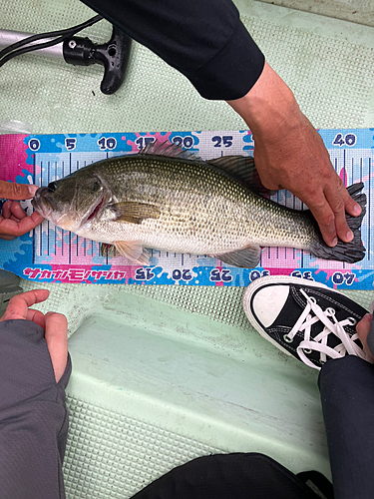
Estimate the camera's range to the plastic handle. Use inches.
Its depth is about 24.6 inches.
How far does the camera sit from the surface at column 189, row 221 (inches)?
Approximately 22.8 inches.
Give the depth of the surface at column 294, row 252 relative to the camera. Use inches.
24.8 inches from the camera.
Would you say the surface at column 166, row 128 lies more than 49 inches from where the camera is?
No
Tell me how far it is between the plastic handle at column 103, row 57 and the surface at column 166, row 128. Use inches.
Close to 4.6 inches.
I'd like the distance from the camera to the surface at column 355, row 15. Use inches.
Its depth is about 24.7 inches.
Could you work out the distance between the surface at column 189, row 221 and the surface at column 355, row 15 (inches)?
It comes to 13.3 inches.
